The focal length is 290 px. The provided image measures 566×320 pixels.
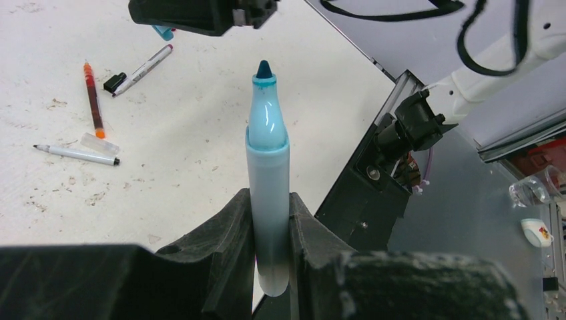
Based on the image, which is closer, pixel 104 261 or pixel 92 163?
pixel 104 261

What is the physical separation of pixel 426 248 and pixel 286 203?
508 mm

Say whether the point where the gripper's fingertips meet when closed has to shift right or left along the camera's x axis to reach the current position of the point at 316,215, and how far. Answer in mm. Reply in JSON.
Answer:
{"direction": "right", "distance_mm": 58}

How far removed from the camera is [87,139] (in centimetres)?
34.4

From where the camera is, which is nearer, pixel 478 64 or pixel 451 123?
pixel 478 64

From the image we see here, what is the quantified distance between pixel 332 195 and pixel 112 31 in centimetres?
42.3

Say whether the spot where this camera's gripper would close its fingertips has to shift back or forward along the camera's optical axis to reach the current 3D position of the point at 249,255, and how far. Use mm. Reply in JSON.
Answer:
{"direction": "back", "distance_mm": 75}

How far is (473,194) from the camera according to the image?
0.652 meters

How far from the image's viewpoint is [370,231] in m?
0.472

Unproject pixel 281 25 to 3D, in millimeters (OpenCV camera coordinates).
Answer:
(0, -298, 620)

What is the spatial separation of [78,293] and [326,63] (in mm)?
653

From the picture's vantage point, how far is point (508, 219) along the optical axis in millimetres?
672

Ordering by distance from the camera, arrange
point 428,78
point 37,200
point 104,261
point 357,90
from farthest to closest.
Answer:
point 428,78 > point 357,90 > point 37,200 > point 104,261

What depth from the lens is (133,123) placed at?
1.260 ft

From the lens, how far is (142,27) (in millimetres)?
458

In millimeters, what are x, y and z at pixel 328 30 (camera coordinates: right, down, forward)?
(115, -323, 695)

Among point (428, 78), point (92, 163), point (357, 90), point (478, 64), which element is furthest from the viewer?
point (428, 78)

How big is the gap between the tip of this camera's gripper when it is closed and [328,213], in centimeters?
32.0

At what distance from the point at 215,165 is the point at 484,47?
651mm

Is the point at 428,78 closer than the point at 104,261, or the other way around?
the point at 104,261

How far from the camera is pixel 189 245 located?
0.078m

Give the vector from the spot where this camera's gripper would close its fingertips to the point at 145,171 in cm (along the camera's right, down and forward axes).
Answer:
(-16.7, -0.7, 21.4)

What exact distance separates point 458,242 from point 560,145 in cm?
44.2

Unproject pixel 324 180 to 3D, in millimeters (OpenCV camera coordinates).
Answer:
(72, 28, 483)

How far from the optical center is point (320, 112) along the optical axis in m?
0.552

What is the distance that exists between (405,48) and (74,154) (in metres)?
0.741

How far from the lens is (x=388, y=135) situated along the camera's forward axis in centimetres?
53.4
